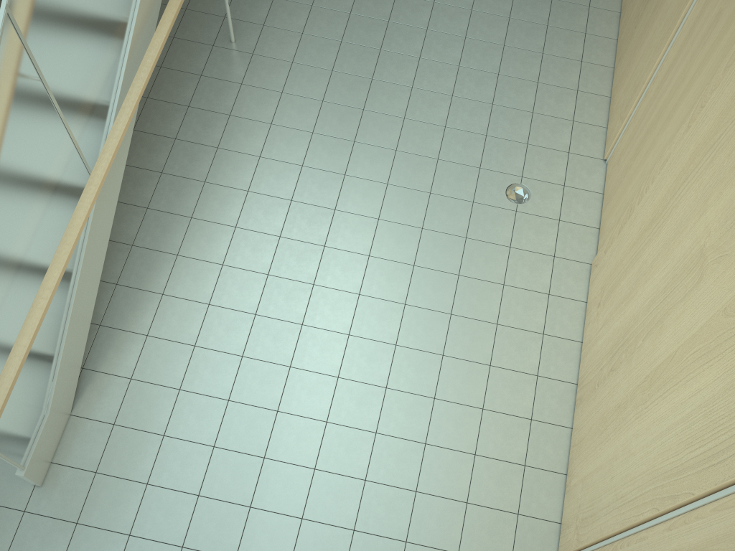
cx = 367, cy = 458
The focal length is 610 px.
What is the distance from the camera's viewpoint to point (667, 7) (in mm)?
3924

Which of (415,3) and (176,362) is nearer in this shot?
(176,362)

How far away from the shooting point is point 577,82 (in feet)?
16.1

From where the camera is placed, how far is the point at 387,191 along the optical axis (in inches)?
176

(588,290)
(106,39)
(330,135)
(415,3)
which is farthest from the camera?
(415,3)

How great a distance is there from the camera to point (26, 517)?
362cm

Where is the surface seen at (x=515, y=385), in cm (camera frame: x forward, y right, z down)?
(405, 98, -48)

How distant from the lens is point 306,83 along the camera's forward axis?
476 centimetres

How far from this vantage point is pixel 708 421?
2.30m

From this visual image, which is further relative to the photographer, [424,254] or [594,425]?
[424,254]

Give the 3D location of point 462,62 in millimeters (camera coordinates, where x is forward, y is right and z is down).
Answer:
(4910, 766, -3184)

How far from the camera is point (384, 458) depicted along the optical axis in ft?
12.6

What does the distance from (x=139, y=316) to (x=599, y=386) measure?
298 centimetres

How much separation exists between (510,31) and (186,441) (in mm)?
4313

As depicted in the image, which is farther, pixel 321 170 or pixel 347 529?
pixel 321 170

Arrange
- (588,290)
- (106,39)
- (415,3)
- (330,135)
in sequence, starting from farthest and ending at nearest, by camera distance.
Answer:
(415,3) → (330,135) → (588,290) → (106,39)

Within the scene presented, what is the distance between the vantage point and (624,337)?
3.37m

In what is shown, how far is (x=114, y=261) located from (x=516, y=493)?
3118mm

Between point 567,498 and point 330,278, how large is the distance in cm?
216

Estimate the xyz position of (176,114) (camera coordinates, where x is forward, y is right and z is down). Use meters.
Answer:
(4.60, -1.44, -2.59)

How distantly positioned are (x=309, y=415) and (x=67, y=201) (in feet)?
5.88

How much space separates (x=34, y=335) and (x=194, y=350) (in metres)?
1.09

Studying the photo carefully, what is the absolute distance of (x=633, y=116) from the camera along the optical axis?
4.24 meters
